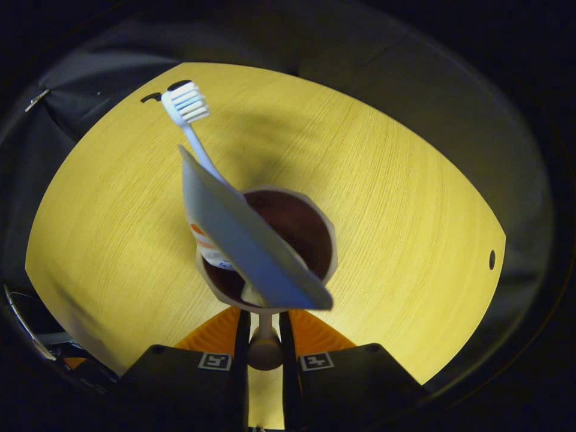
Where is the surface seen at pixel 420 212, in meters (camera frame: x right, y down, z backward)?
(0.212, -0.009, -0.251)

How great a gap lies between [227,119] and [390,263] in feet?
1.078

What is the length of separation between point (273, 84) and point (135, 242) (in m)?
0.377

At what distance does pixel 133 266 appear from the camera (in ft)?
0.584

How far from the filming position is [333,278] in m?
0.211

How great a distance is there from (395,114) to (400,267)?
30.3 cm

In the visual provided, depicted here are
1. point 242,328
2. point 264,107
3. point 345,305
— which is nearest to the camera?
point 242,328

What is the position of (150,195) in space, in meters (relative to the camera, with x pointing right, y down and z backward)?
(-0.178, -0.033, -0.203)

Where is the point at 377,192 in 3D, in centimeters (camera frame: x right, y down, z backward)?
(12.6, -3.7, -24.6)

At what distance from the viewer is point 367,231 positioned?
0.230 m

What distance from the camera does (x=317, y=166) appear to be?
24.3 cm

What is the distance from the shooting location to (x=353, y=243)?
22.4 centimetres

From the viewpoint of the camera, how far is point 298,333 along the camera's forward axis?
0.086 m

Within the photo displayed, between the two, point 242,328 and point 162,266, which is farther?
point 162,266

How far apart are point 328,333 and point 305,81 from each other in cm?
42.7

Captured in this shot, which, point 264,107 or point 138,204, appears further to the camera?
point 264,107

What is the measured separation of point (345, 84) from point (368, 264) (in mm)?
340

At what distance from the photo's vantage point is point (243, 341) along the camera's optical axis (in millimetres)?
79

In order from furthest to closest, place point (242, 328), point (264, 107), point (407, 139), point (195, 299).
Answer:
1. point (407, 139)
2. point (264, 107)
3. point (195, 299)
4. point (242, 328)

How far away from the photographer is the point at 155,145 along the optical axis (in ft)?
0.725

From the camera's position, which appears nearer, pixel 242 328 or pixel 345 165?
pixel 242 328

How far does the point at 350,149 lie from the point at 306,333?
0.264 m

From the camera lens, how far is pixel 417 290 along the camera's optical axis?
221 millimetres
